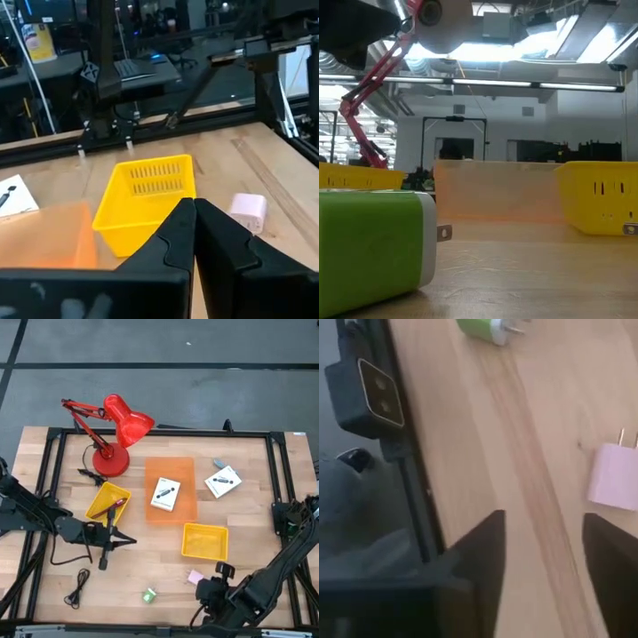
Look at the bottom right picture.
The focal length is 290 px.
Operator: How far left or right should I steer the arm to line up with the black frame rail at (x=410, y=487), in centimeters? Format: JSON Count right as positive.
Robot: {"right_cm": -10.0}
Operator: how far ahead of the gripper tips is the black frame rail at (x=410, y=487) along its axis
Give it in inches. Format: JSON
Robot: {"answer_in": 4.7}
